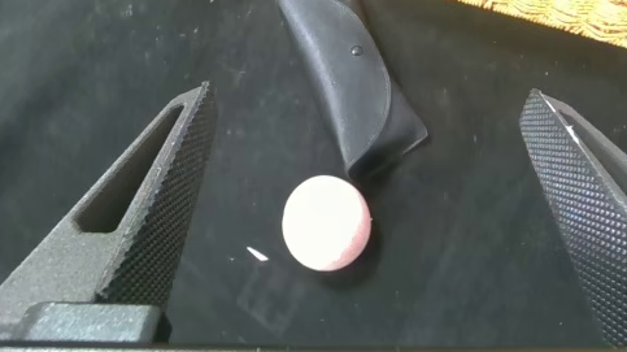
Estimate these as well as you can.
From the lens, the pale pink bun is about 30.2 cm away.
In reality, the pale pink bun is 6.5 cm wide.
